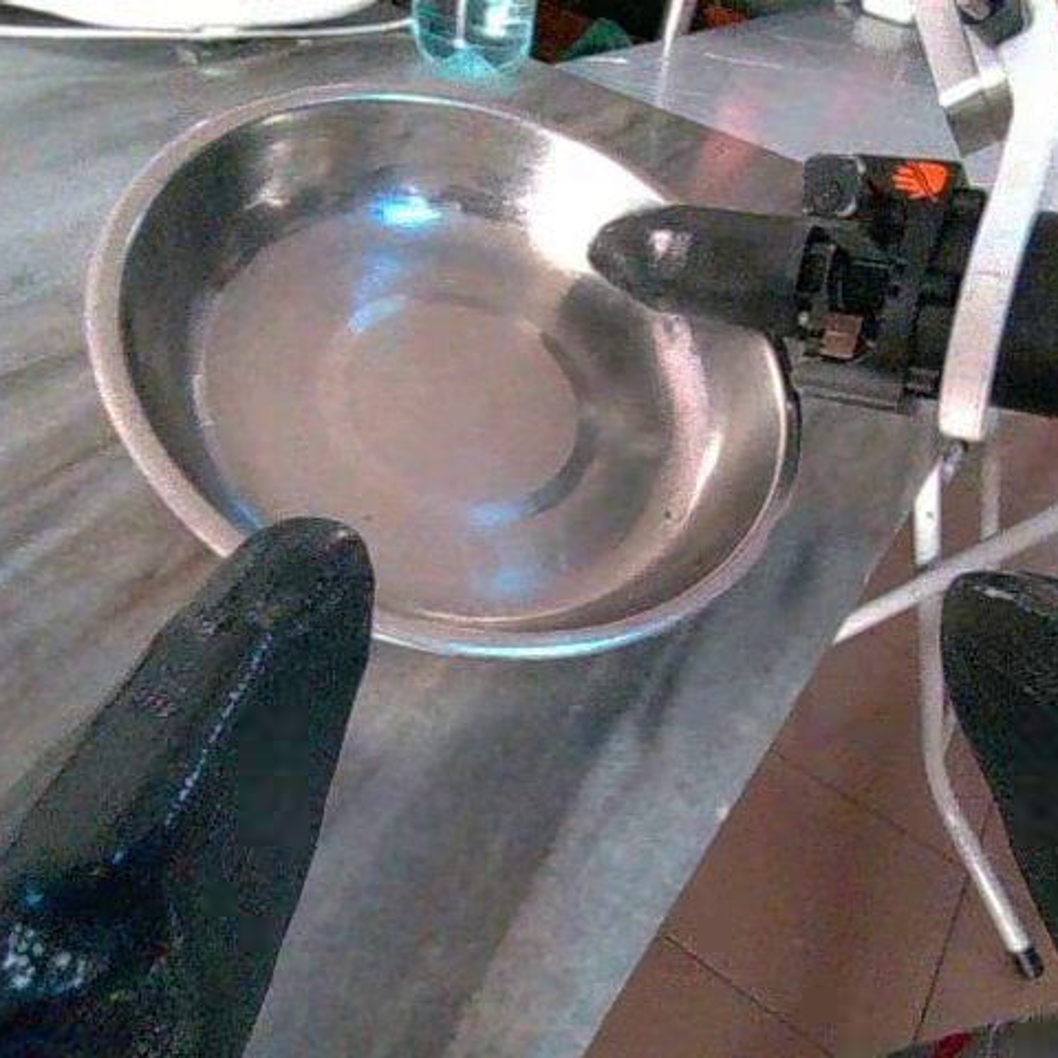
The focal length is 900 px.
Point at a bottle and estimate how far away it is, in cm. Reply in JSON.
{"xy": [486, 38], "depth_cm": 48.1}
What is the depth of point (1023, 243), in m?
0.179
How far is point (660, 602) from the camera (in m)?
0.184
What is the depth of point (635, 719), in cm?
17.8
